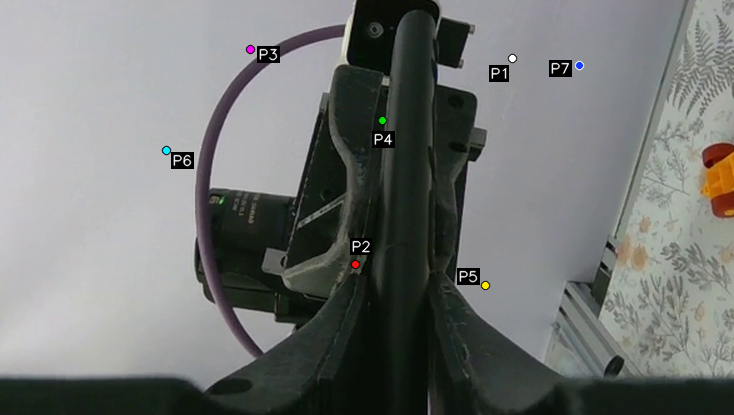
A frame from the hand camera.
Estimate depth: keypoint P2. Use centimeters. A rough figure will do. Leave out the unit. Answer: 15
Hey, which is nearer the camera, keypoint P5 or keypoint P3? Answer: keypoint P3
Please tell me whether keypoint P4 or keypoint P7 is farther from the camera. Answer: keypoint P7
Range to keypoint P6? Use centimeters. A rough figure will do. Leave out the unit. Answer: 70
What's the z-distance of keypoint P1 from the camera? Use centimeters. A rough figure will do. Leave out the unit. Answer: 66
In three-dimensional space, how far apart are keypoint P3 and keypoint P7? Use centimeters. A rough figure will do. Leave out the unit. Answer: 40
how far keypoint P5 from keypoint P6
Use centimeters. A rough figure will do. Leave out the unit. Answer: 47
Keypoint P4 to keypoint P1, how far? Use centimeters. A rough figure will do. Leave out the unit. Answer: 50
